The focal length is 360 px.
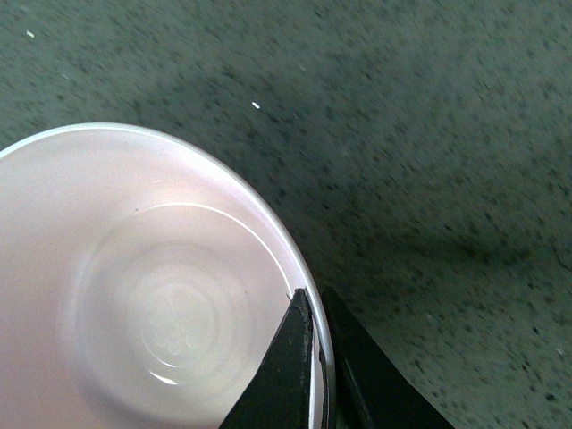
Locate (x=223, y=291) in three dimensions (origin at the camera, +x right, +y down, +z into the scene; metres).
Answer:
(-0.023, 0.026, 0.129)

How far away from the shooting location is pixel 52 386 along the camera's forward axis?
127 millimetres

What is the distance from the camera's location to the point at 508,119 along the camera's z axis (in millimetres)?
128

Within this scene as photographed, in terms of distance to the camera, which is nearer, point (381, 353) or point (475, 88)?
point (381, 353)

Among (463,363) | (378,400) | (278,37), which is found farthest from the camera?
(278,37)

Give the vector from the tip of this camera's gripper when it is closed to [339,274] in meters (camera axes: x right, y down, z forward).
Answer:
(0.012, -0.001, 0.034)

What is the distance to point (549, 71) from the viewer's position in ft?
0.42

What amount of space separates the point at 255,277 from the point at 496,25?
0.13m

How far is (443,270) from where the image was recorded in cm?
12.8

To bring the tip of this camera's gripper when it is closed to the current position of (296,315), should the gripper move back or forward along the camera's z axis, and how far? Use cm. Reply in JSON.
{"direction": "back", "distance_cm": 1.7}

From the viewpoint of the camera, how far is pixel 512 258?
0.12 metres

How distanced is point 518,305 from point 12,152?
164mm

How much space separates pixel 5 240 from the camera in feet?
0.38

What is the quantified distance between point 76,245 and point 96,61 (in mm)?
94

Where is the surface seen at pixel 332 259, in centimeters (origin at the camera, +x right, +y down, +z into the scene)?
(1.8, 1.6, 13.6)

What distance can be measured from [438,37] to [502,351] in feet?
0.39

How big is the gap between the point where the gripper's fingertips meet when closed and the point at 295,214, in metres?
0.05

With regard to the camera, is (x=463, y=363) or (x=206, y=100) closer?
(x=463, y=363)

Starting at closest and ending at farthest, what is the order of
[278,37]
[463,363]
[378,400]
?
[378,400], [463,363], [278,37]

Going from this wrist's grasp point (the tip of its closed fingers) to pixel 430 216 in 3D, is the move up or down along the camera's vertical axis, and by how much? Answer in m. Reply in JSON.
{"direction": "up", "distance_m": 0.023}

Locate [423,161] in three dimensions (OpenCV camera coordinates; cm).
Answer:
(5.1, -2.2, 13.3)

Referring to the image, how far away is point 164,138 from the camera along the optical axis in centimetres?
8.3

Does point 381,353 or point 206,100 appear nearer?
point 381,353

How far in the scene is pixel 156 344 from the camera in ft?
0.43

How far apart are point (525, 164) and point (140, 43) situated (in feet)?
0.56

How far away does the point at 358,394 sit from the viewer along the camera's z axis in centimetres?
6.3

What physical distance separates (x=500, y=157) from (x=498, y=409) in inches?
3.45
